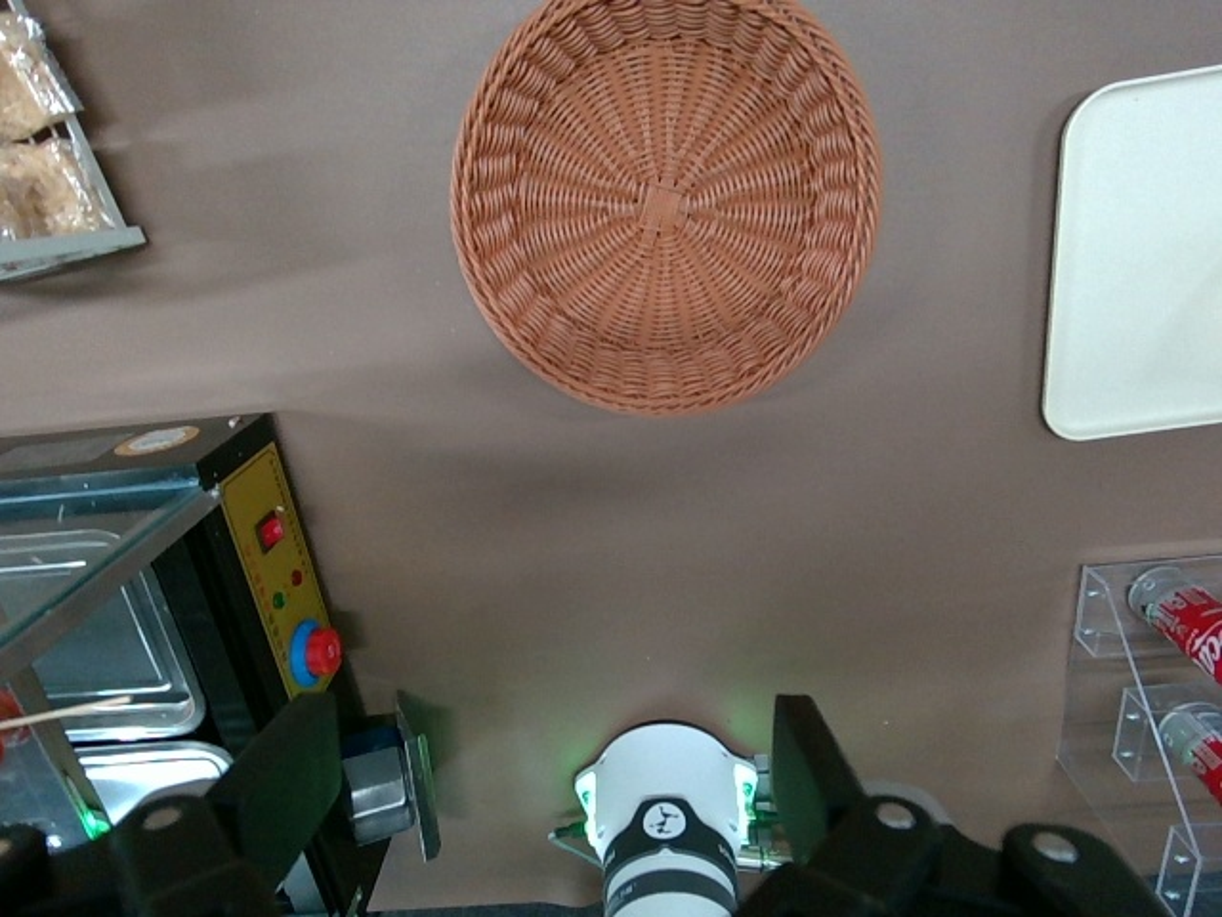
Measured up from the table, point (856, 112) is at 0.057 meters.
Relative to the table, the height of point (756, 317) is 0.020 meters.
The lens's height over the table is 0.586 meters.
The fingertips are 0.458 meters off the table.
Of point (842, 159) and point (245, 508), point (842, 159) is lower.
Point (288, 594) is 0.070 meters above the table.
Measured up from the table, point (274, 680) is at 0.119 meters.
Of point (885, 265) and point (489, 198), point (885, 265) is lower.
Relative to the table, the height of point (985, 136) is 0.000 meters.
